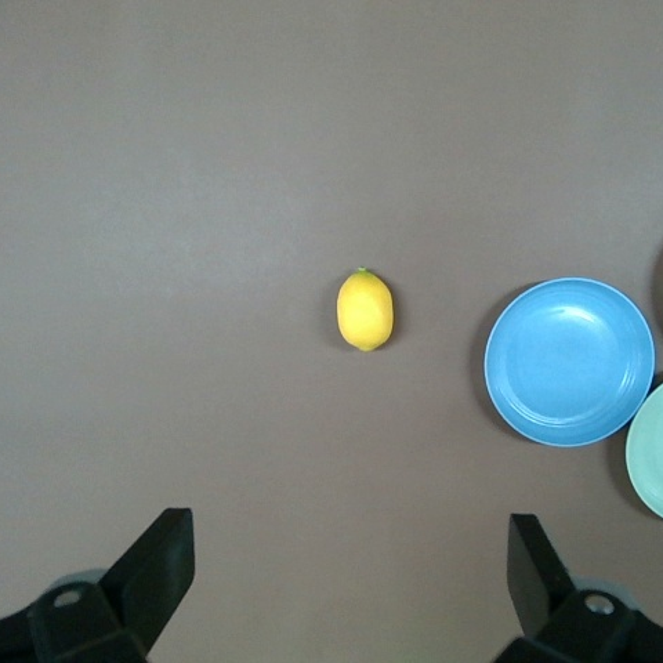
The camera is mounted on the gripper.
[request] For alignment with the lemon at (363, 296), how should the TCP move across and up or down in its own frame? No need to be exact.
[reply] 1 centimetre left; 7 centimetres up
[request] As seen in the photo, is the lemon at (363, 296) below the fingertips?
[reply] no
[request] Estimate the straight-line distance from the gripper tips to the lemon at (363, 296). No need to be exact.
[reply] 43 centimetres
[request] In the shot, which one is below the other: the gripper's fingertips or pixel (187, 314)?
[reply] the gripper's fingertips
